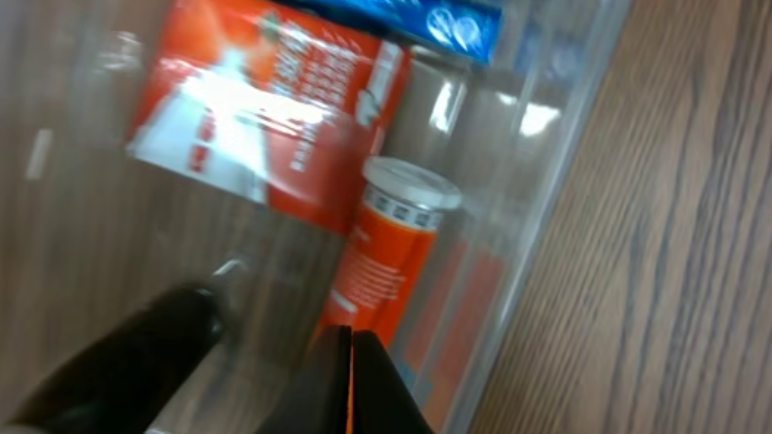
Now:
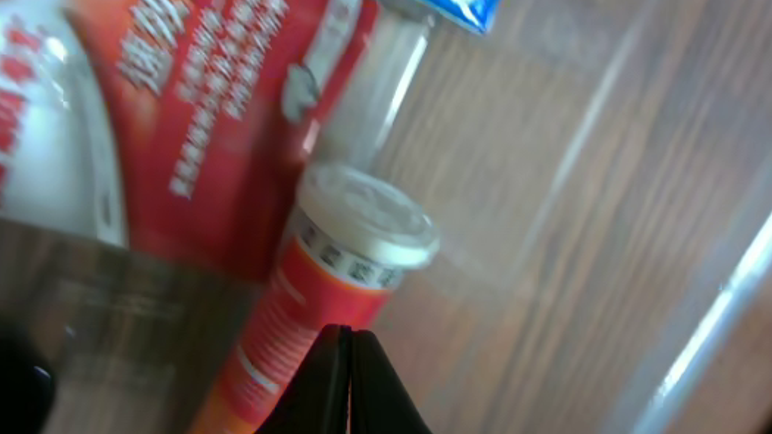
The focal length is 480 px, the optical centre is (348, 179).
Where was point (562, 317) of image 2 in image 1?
[661, 325]
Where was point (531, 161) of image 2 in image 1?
[589, 171]
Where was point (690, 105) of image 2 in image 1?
[751, 112]
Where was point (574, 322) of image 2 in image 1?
[678, 333]
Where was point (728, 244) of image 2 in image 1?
out of view
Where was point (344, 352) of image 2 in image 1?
on the gripper
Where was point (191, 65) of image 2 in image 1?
[304, 94]
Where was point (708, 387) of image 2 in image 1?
out of view
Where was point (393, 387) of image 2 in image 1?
on the gripper
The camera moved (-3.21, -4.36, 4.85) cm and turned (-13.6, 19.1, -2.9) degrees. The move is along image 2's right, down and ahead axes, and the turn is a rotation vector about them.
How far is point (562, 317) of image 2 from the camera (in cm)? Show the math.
Match in image 1: (661, 325)
Lens distortion: small
With the camera's turn undone = (661, 325) rotated by (13.6, -19.1, 2.9) degrees = (456, 204)
Shift in y = 204 − 317 = -113 px
Pixels from centre = 204 − 179 = 25 px
Depth = (focal length × move down − pixels from centre × move ahead) ÷ shift = (480 × (-4.36) − 25 × 4.85) ÷ (-113) = (-2092.8 − 121.25) ÷ (-113) = -2214.05 ÷ (-113) = 19.6 cm
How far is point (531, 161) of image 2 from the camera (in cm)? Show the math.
Match in image 1: (589, 171)
Lens distortion: small
With the camera's turn undone = (589, 171) rotated by (13.6, -19.1, 2.9) degrees = (418, 68)
Shift in x = 418 − 531 = -113 px
Pixels from centre = 418 − 348 = 70 px
Depth = (focal length × move right − pixels from centre × move ahead) ÷ shift = (480 × (-3.21) − 70 × 4.85) ÷ (-113) = (-1540.8 − 339.5) ÷ (-113) = -1880.3 ÷ (-113) = 16.6 cm
